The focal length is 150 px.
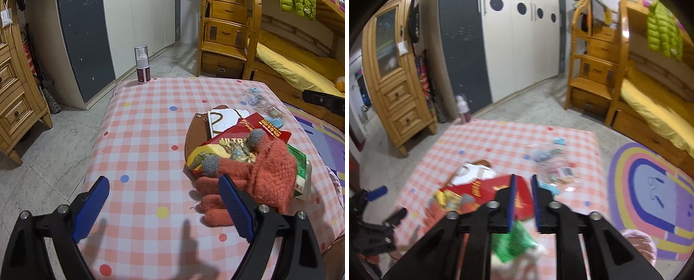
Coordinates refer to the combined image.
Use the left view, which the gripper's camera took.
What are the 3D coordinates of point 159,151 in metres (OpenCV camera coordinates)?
(-0.019, 0.017, 0.219)

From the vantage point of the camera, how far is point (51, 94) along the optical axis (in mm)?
932

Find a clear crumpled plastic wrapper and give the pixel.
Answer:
[263, 102]

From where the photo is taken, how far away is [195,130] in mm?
239

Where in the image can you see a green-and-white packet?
(302, 169)

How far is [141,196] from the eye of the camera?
0.565 feet

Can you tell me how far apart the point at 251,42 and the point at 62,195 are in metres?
1.609

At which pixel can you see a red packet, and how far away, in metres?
(270, 131), 0.208 metres

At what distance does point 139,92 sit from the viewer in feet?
1.090

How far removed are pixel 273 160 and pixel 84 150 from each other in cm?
85.7

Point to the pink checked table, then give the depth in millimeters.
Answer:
(154,129), 250 millimeters

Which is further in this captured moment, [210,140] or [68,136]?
[68,136]

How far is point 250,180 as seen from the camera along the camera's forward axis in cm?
13.8

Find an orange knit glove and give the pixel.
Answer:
[257,179]

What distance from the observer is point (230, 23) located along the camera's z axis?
3.583 ft

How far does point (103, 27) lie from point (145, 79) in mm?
883

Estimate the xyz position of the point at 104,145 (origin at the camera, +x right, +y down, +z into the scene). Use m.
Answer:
(-0.109, 0.008, 0.229)

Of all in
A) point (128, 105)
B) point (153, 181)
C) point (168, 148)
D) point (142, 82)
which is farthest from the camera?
point (142, 82)

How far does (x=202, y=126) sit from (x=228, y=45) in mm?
1490

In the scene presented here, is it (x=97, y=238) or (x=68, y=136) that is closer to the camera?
(x=97, y=238)

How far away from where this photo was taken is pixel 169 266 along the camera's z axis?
117mm

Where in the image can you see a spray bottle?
(142, 63)

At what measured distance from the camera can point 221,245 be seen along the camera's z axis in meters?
0.132
